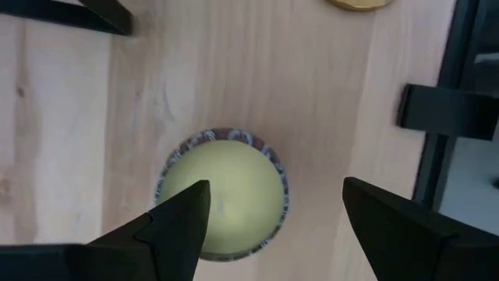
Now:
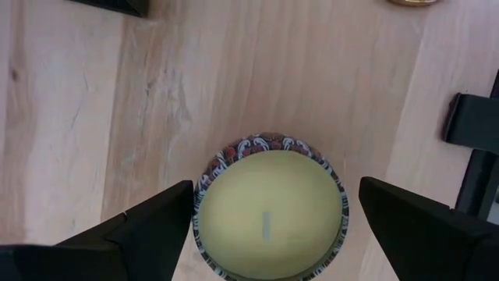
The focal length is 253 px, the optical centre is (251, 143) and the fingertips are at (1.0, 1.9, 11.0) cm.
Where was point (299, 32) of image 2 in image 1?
[264, 40]
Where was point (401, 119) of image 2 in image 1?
[359, 110]
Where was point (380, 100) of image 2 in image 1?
[339, 95]
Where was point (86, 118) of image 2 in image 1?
[83, 125]
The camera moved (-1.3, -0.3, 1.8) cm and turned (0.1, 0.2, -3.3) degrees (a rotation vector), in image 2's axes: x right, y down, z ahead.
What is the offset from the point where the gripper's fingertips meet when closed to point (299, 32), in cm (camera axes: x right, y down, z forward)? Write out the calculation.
Match in image 1: (264, 40)
Lens distortion: small
With the camera's turn undone = (264, 40) rotated by (-0.1, -0.2, 3.3) degrees = (269, 41)
Parallax in x = 269 - 299 = -30 px
Pixels from centre = 269 - 251 = 18 px
Depth = (focal length * move right - pixels from centre * move ahead) / parallax = (253 * (-1.3) - 18 * 1.8) / (-30) = (-328.9 - 32.4) / (-30) = -361.3 / (-30) = 12.0 cm
Right of the camera = (x - centre x) * depth / focal length = (299 - 251) * 12.0 / 253 = 2.3 cm
Down from the camera = (y - centre y) * depth / focal length = (32 - 143) * 12.0 / 253 = -5.3 cm
Offset = (right, down, depth) - fingertips = (2.3, -5.3, 12.0) - (1.0, 1.9, 11.0) = (1.3, -7.2, 1.0) cm
If I closed now, would that point be between the fingertips? no
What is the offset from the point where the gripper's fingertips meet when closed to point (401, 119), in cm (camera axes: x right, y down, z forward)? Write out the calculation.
Match in image 1: (359, 110)
Lens distortion: small
With the camera's turn undone = (359, 110) rotated by (-0.1, -0.2, 3.3) degrees = (360, 117)
Parallax in x = 360 - 401 = -41 px
Pixels from centre = 360 - 251 = 109 px
Depth = (focal length * move right - pixels from centre * move ahead) / parallax = (253 * (-1.3) - 109 * 1.8) / (-41) = (-328.9 - 196.2) / (-41) = -525.1 / (-41) = 12.8 cm
Right of the camera = (x - centre x) * depth / focal length = (401 - 251) * 12.8 / 253 = 7.6 cm
Down from the camera = (y - centre y) * depth / focal length = (119 - 143) * 12.8 / 253 = -1.2 cm
Offset = (right, down, depth) - fingertips = (7.6, -1.2, 12.8) - (1.0, 1.9, 11.0) = (6.6, -3.1, 1.8) cm
If I closed now, would that point be between the fingertips? no
